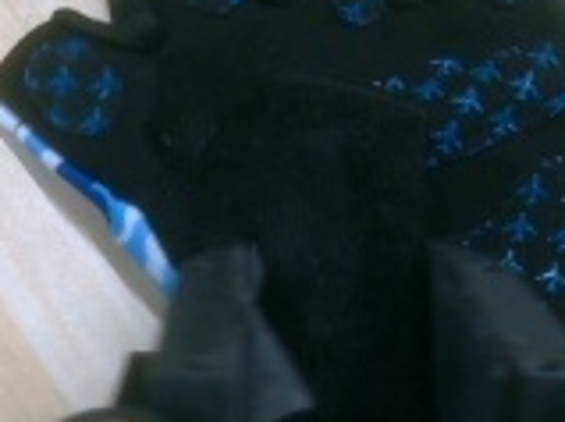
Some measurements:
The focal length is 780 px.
Pixel 499,324 and pixel 44,150 differ in depth, and the closer of them is pixel 499,324.
The range from the camera to the black glove at 506,154 is 10.5 centimetres.
Pixel 83,299 lies at roughly 11.5 centimetres from the camera.
The image puts pixel 126,44 at a depth of 11.1 centimetres.
In this image, the depth of pixel 207,257 is roughly 9.5 centimetres.
A string stretched from the black glove at 506,154 to pixel 445,5 would measure 2.7 centimetres.
Going straight from pixel 126,44 to pixel 499,324 covers 6.5 centimetres.
The distance from the camera to pixel 389,37 is 11.3 centimetres.
